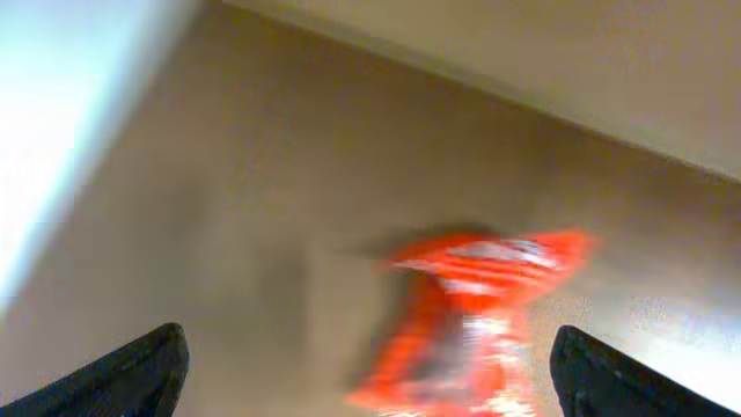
For the red packet at pixel (x=474, y=313), what's the left/right correction for the gripper?
a. right: 68 millimeters b. left: 68 millimeters
=> a
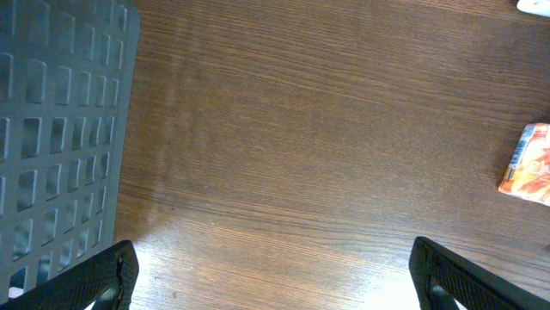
For the orange pack, what's the left/right correction for the gripper?
a. right: 252 millimeters b. left: 252 millimeters
=> a
